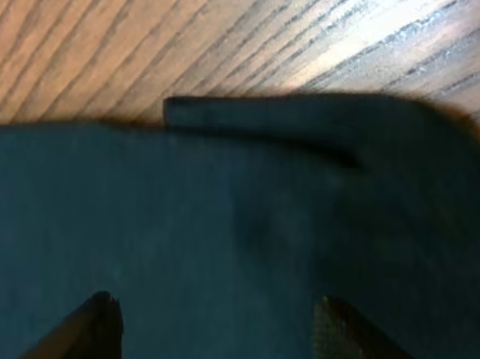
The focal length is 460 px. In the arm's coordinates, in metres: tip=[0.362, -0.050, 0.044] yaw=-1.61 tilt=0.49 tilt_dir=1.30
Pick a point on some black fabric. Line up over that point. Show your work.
Black fabric: at (240, 212)
Where the gripper would land: (292, 220)
Offset right in the image ~ -0.017 m
Offset up in the image ~ -0.002 m
Image right, in the arm's axes = (cos(yaw), sin(yaw)) = (cos(-1.61), sin(-1.61)) = (-0.039, -0.999)
Image up, in the arm's axes = (-sin(yaw), cos(yaw)) = (0.999, -0.039)
Move = offset right * image right + offset up * image up = -0.017 * (-0.039, -0.999) + (-0.002) * (0.999, -0.039) = (-0.001, 0.017) m
Target = tip + move = (0.362, -0.050) + (-0.001, 0.017) = (0.361, -0.033) m
Length of the move = sqrt((-0.001)**2 + 0.017**2) = 0.017 m
Lined up already (within 0.02 m)? 0.017 < 0.02, so yes
